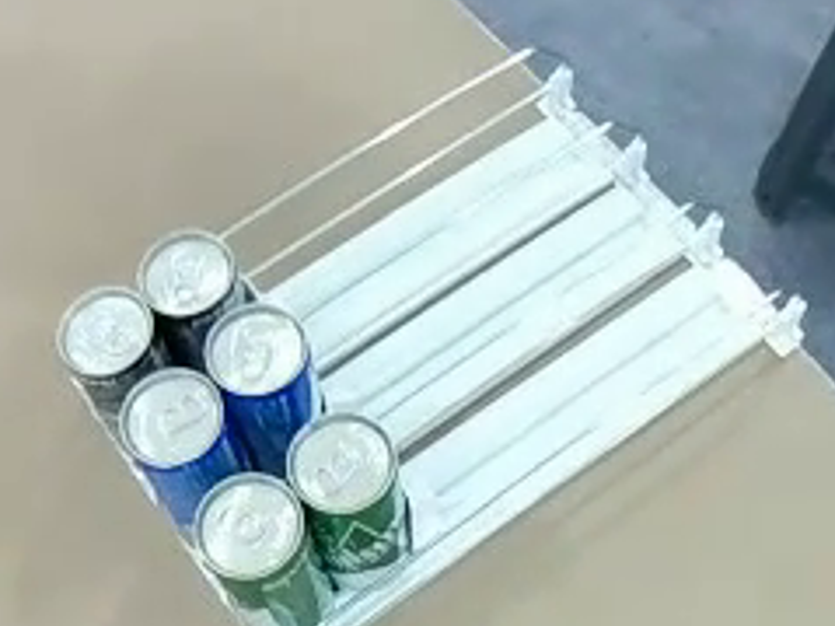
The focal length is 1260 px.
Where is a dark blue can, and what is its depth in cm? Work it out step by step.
Position in the image: (179, 449)
Opposite edges: (146, 378), (213, 485)
Apparent span = sqrt((213 - 146)**2 + (485 - 378)**2) = 126 px
True span ~ 6.2 cm
Depth = focal length * true span / apparent span = 1260 * 6.2 / 126 = 62.0 cm
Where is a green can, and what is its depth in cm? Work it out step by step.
Position in the image: (344, 473)
Opposite edges: (308, 514), (399, 479)
Apparent span = sqrt((399 - 308)**2 + (514 - 479)**2) = 97 px
True span ~ 4.6 cm
Depth = focal length * true span / apparent span = 1260 * 4.6 / 97 = 59.8 cm
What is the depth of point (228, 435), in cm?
63.9
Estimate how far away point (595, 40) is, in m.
1.992
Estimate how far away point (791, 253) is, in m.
1.854
